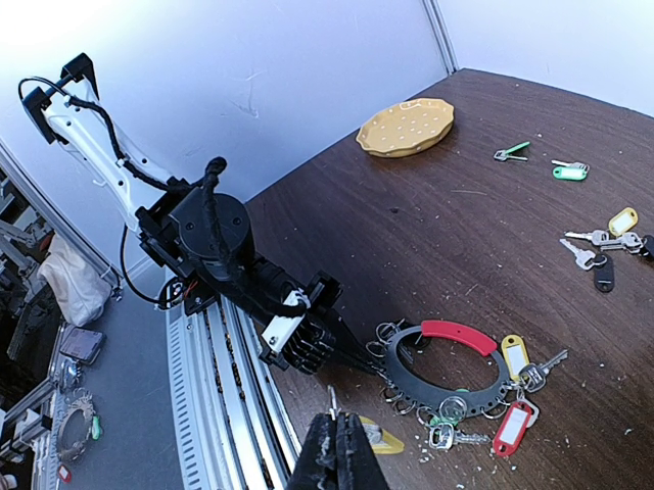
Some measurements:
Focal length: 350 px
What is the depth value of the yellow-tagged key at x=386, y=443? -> 0.277 m
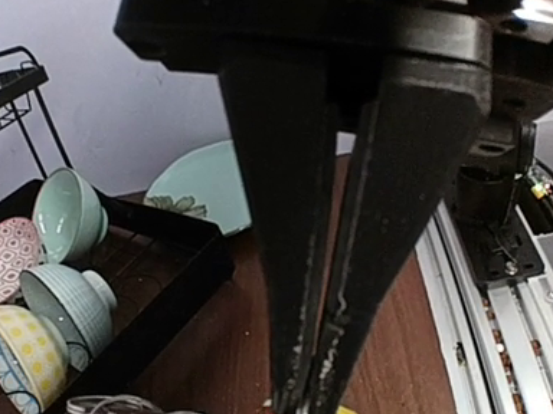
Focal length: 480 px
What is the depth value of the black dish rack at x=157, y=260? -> 0.533 m
